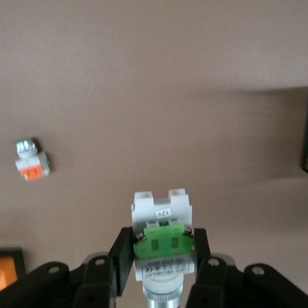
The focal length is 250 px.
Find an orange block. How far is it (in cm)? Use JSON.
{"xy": [32, 163], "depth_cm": 38.9}
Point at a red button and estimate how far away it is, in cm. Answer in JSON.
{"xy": [163, 240], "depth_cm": 14.6}
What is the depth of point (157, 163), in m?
0.442
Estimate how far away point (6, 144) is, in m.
0.401
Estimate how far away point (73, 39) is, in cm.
36.8
